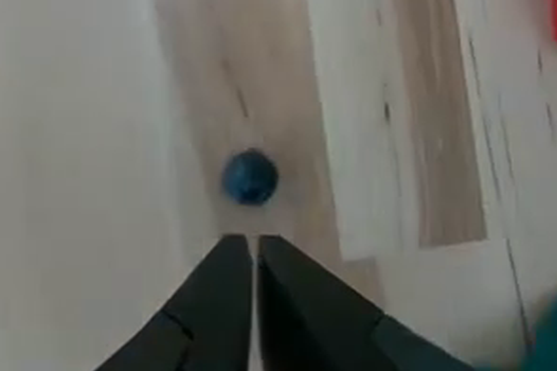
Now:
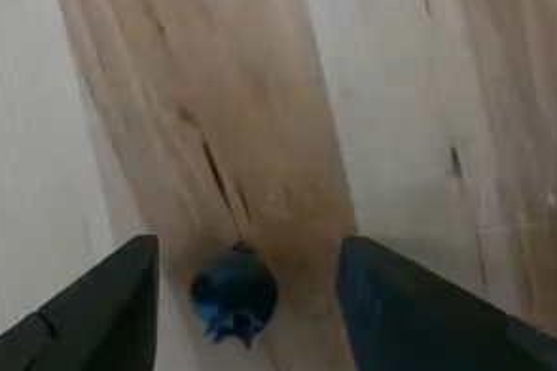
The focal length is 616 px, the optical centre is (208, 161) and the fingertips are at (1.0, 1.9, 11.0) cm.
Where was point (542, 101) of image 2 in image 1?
[438, 79]
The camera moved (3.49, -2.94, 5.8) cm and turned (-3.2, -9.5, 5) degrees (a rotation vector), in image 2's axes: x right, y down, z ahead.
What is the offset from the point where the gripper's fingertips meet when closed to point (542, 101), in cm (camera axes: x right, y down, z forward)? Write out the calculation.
In image 1: (438, 79)
Lens distortion: small
Without the rotation = (438, 79) rotated by (3.2, 9.5, -5) degrees = (556, 9)
Disparity in y = 9 - 101 = -92 px
Pixels from centre = 9 - 161 = -152 px
Depth = (focal length * move down - pixels from centre * move ahead) / disparity = (616 * (-2.94) - (-152) * 5.8) / (-92) = (-1811.04 - (-881.6)) / (-92) = -929.44 / (-92) = 10.1 cm
Right of the camera = (x - centre x) * depth / focal length = (542 - 208) * 10.1 / 616 = 5.5 cm
Down from the camera = (y - centre y) * depth / focal length = (101 - 161) * 10.1 / 616 = -1.0 cm
Offset = (right, down, depth) - fingertips = (5.5, -1.0, 10.1) - (1.0, 1.9, 11.0) = (4.5, -2.9, -0.9) cm
Would closing now pinch that exact spot? no
